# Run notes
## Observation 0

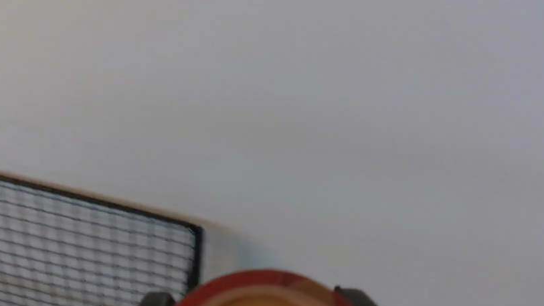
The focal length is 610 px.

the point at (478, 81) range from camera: 31.5 cm
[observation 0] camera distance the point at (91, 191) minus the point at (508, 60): 10.5 cm
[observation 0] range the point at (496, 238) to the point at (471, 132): 8.6 cm
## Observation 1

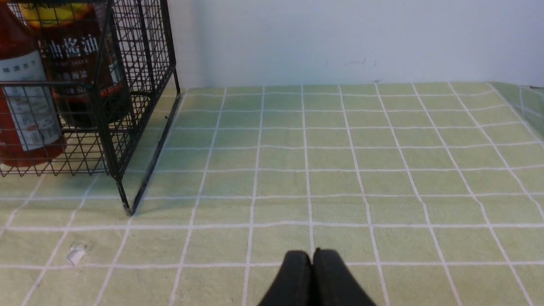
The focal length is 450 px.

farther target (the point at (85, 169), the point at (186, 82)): the point at (186, 82)
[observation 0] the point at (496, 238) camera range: 38.4 cm
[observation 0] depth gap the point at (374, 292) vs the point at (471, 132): 10.3 cm
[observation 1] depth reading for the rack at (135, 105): 45.8 cm
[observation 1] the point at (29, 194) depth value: 41.4 cm
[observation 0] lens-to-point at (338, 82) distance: 32.5 cm
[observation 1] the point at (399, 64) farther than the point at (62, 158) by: 13.5 cm
